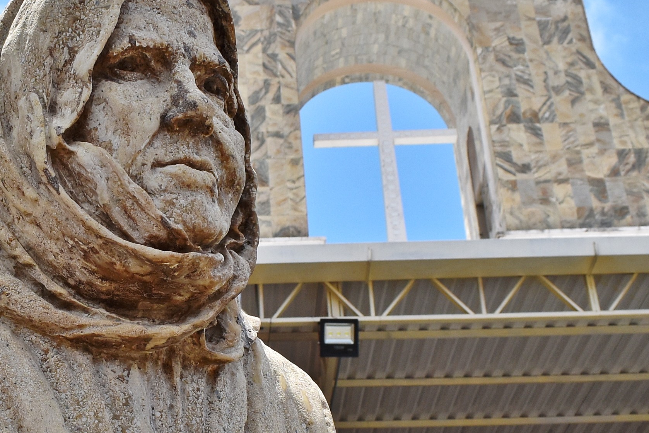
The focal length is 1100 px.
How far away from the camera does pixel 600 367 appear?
11778 millimetres

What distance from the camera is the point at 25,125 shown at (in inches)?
74.8

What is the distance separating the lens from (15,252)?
185 cm

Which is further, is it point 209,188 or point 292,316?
point 292,316

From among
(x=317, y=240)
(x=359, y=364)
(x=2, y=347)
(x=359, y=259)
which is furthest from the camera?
(x=317, y=240)

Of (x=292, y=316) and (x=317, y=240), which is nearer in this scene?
(x=292, y=316)

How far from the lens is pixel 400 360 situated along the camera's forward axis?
1150 cm

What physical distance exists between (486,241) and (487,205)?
753 centimetres

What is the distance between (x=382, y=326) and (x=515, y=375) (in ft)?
6.57

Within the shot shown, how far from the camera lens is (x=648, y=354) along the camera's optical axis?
11676mm

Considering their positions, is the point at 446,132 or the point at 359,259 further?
the point at 446,132

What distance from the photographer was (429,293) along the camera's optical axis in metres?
10.7

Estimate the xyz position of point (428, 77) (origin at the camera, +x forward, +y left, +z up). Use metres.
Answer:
(19.47, -1.81, 2.41)

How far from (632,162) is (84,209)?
15.3 m

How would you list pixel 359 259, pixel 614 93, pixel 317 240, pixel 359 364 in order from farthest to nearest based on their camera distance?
pixel 614 93 → pixel 317 240 → pixel 359 364 → pixel 359 259

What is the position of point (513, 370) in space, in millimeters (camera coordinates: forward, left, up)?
(11645, -2005, -1643)

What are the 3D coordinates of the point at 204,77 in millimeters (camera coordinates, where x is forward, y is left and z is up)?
(2132, 229, 264)

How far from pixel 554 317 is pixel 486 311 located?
0.70 metres

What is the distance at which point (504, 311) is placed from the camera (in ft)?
33.9

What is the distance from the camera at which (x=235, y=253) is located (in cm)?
214

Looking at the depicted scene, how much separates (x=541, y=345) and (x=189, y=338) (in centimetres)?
976

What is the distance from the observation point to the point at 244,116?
2.31m

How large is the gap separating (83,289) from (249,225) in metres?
0.46
